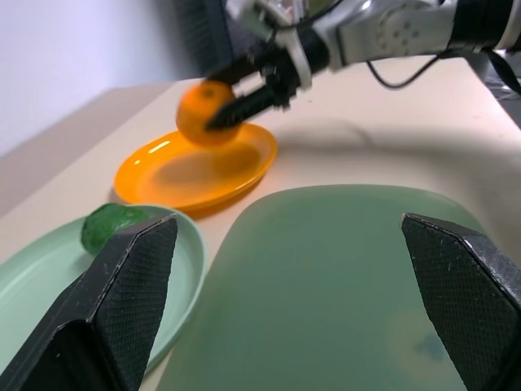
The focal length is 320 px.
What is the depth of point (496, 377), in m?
0.06
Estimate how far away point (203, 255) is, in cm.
25.4
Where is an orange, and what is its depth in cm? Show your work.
Position in the image: (205, 98)
Edge pixels: (201, 83), (211, 145)
Apparent size = √((211 - 201)² + (145 - 83)²) = 63 px
Actual size ≈ 6.8 cm
Distance = focal length × actual size / apparent size = 320 × 6.8 / 63 = 34.5 cm
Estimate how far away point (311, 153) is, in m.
0.37
